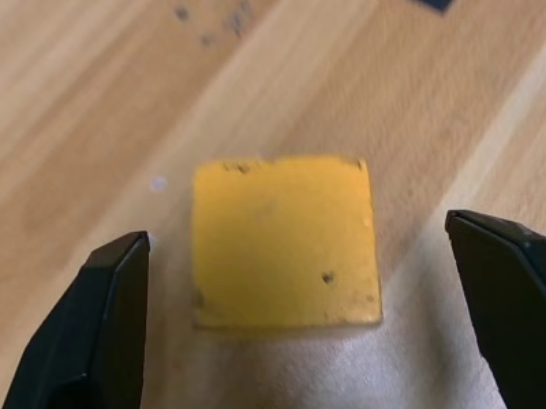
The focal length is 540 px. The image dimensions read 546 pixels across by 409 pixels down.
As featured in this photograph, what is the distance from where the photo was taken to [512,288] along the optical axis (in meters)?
0.098

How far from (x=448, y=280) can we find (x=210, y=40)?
105 mm

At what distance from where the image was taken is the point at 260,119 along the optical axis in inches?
6.60

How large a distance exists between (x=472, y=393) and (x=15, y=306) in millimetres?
126

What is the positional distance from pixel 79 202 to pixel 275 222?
72 mm

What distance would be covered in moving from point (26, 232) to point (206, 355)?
2.58 inches

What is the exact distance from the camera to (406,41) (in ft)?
0.579

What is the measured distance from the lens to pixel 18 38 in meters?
0.180

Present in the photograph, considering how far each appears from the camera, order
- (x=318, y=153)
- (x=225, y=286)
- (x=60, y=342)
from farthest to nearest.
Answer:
(x=318, y=153) → (x=225, y=286) → (x=60, y=342)

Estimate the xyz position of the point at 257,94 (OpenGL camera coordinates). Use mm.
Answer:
(-5, 34, -171)

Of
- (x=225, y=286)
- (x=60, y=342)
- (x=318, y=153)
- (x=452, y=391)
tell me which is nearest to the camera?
(x=60, y=342)

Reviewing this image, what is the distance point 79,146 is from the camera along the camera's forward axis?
16.5 cm

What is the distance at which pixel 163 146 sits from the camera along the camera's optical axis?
6.49 inches

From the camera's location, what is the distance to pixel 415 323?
14.6cm

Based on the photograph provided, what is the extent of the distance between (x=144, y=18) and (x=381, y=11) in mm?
79

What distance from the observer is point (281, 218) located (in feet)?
0.383

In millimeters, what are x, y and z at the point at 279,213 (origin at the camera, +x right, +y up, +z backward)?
(1, -2, -117)

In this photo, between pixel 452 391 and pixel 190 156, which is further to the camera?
pixel 190 156

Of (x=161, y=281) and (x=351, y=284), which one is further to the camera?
(x=161, y=281)

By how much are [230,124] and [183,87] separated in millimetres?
20

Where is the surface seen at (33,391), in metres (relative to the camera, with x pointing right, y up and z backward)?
(-0.033, -0.026, -0.072)

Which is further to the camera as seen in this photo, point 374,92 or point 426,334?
point 374,92

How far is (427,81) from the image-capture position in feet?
0.563
